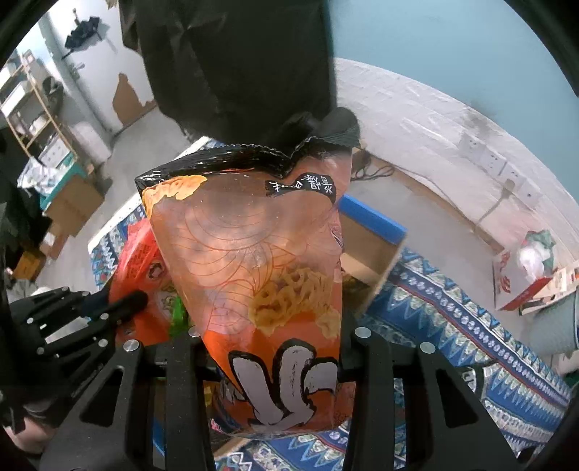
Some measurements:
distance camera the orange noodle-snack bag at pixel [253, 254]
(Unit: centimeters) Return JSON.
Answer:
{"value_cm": 6.6}
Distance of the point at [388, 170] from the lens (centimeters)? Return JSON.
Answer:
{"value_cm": 81.0}
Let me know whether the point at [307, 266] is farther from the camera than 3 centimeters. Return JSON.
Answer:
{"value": true}
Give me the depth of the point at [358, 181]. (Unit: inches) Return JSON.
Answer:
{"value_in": 32.4}
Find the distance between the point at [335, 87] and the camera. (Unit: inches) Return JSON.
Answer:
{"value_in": 28.0}
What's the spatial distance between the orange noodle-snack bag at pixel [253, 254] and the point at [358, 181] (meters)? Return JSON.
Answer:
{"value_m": 0.848}
